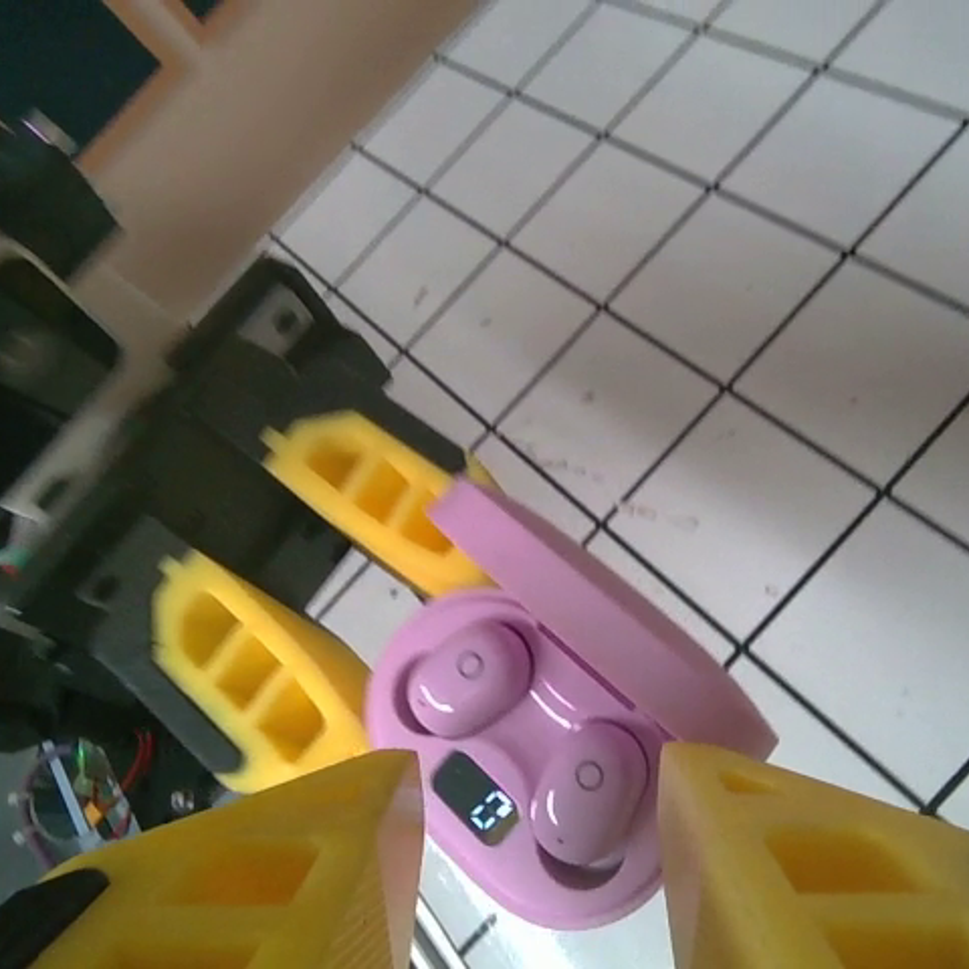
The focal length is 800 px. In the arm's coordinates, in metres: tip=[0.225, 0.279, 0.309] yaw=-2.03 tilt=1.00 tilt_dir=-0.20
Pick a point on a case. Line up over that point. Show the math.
Case: at (485, 879)
Going straight down, the gripper lands at: (609, 809)
Gap right in the picture ≈ -0.022 m
Gap up in the picture ≈ -0.008 m
Picture right, in the arm's axes = (cos(yaw), sin(yaw)) = (cos(-2.03), sin(-2.03)) = (-0.443, -0.896)
Picture up, in the arm's axes = (-sin(yaw), cos(yaw)) = (0.896, -0.443)
Move = gap right * picture right + gap up * picture up = -0.022 * (-0.443, -0.896) + (-0.008) * (0.896, -0.443) = (0.003, 0.023) m
Goal = tip + move = (0.225, 0.279) + (0.003, 0.023) = (0.228, 0.302) m
Length of the move = sqrt(0.003^2 + 0.023^2) = 0.023 m
Lined up before moving (within 0.02 m)? 0.023 >= 0.02, so no
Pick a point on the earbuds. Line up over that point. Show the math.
Earbuds: at (465, 689)
Going straight down, the gripper lands at: (609, 809)
Gap right in the picture ≈ -0.020 m
Gap up in the picture ≈ 0.018 m
Picture right, in the arm's axes = (cos(yaw), sin(yaw)) = (cos(-2.03), sin(-2.03)) = (-0.443, -0.896)
Picture up, in the arm's axes = (-sin(yaw), cos(yaw)) = (0.896, -0.443)
Move = gap right * picture right + gap up * picture up = -0.020 * (-0.443, -0.896) + 0.018 * (0.896, -0.443) = (0.025, 0.010) m
Goal = tip + move = (0.225, 0.279) + (0.025, 0.010) = (0.250, 0.289) m
Length of the move = sqrt(0.025^2 + 0.010^2) = 0.027 m
Lined up before moving (within 0.02 m)? 0.027 >= 0.02, so no
